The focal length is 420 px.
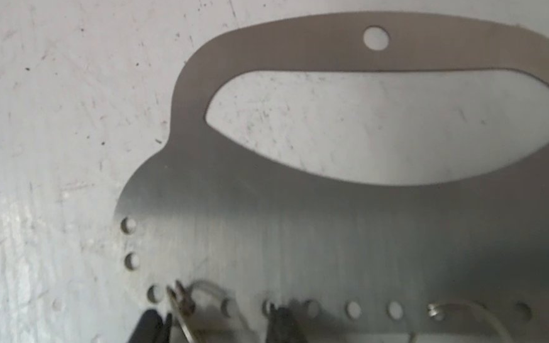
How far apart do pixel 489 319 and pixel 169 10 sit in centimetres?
11.7

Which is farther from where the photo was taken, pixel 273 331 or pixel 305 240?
pixel 305 240

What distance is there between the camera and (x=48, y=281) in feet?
0.361

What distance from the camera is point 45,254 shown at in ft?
0.364

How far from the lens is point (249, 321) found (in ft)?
0.374

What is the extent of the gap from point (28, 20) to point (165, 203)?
0.072 meters

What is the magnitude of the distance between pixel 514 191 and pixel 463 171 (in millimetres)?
13

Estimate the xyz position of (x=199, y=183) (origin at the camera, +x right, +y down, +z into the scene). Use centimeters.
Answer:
(-2.1, 0.3, 11.8)

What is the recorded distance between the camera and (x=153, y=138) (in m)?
0.119

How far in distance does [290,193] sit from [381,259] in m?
0.027

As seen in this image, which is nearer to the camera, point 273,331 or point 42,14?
point 273,331

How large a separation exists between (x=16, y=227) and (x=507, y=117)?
14.0 centimetres

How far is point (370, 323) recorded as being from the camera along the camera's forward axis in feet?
0.384

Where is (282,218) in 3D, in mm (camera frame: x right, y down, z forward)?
(1, 11, 119)

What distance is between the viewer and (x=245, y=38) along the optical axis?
127 mm

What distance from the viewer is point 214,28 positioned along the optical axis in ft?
0.418

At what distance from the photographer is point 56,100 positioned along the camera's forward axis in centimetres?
11.8

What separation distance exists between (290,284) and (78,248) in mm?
56

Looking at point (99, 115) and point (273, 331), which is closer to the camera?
point (273, 331)

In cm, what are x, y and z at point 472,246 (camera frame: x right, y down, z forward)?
(5.0, 1.6, 12.3)

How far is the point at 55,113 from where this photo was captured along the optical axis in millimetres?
118
